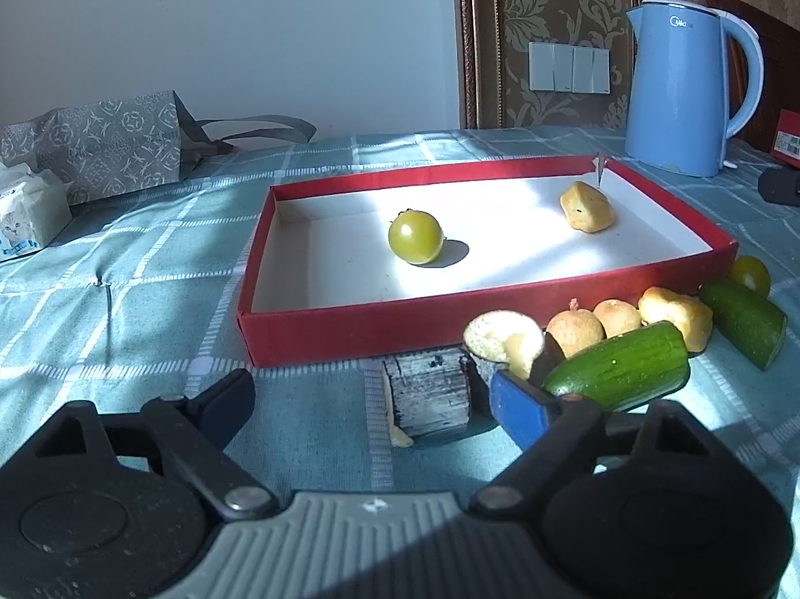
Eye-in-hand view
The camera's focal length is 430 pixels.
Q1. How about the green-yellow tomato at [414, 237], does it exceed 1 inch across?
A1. yes

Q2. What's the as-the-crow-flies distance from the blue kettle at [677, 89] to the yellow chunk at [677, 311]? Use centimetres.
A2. About 41.9 centimetres.

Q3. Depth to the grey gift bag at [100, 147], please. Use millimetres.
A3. Looks like 456 millimetres.

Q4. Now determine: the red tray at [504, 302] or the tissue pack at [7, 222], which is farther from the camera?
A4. The tissue pack.

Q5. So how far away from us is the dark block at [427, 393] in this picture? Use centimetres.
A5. That's 15.2 centimetres.

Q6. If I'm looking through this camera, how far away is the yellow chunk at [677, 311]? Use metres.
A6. Roughly 0.172 metres.

